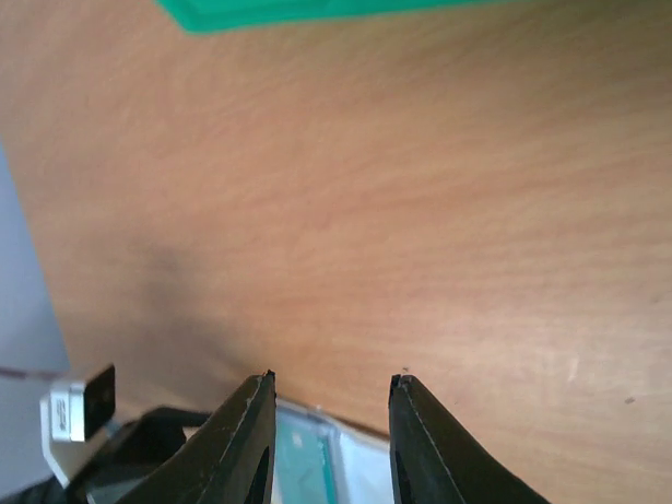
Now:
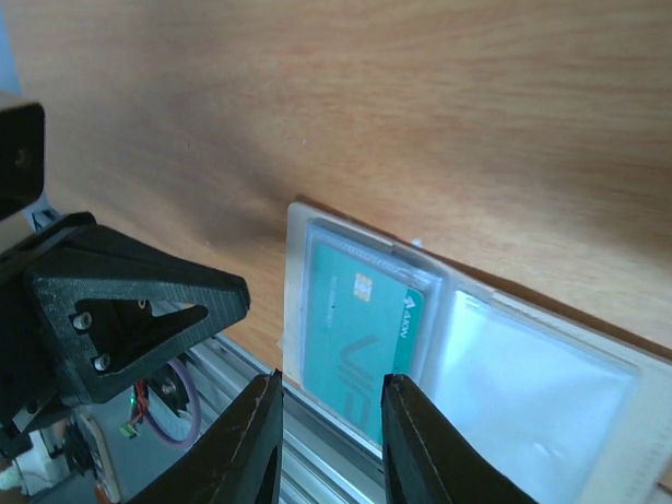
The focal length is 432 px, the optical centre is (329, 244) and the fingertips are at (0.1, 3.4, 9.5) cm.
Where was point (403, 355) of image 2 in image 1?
[328, 476]
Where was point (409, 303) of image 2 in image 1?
[321, 446]
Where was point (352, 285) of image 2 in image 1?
[291, 440]
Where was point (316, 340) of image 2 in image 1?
[283, 478]
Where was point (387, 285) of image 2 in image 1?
[308, 437]
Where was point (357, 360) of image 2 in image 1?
[307, 484]
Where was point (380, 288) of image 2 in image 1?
[305, 439]
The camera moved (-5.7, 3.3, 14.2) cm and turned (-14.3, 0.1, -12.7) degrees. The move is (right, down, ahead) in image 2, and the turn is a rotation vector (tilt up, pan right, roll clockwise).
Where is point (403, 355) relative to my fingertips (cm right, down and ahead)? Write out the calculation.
In image 1: (328, 476)
Lens distortion: small
With the camera's turn undone = (328, 476) rotated by (14.3, -0.1, 12.7) degrees = (292, 347)
Shift in x = 292 - 403 = -111 px
Pixels from centre = 292 - 329 = -37 px
Depth = (focal length · move right - pixels from centre · move ahead) / shift = (432 · (-5.7) - (-37) · 14.2) / (-111) = (-2462.4 - (-525.4)) / (-111) = -1937 / (-111) = 17.5 cm
Right of the camera = (x - centre x) · depth / focal length = (403 - 329) · 17.5 / 432 = 3.0 cm
Down from the camera = (y - centre y) · depth / focal length = (355 - 244) · 17.5 / 432 = 4.5 cm
Offset = (right, down, depth) - fingertips = (3.0, 4.5, 17.5) - (0.1, 3.4, 9.5) = (2.9, 1.1, 8.0) cm
Between the fingers? no
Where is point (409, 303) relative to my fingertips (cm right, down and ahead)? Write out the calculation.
In image 1: (321, 446)
Lens distortion: small
With the camera's turn undone = (321, 446) rotated by (14.3, -0.1, 12.7) degrees = (291, 321)
Shift in x = 291 - 409 = -118 px
Pixels from centre = 291 - 329 = -38 px
Depth = (focal length · move right - pixels from centre · move ahead) / shift = (432 · (-5.7) - (-38) · 14.2) / (-118) = (-2462.4 - (-539.6)) / (-118) = -1922.8 / (-118) = 16.3 cm
Right of the camera = (x - centre x) · depth / focal length = (409 - 329) · 16.3 / 432 = 3.0 cm
Down from the camera = (y - centre y) · depth / focal length = (303 - 244) · 16.3 / 432 = 2.2 cm
Offset = (right, down, depth) - fingertips = (3.0, 2.2, 16.3) - (0.1, 3.4, 9.5) = (2.9, -1.2, 6.8) cm
Between the fingers? no
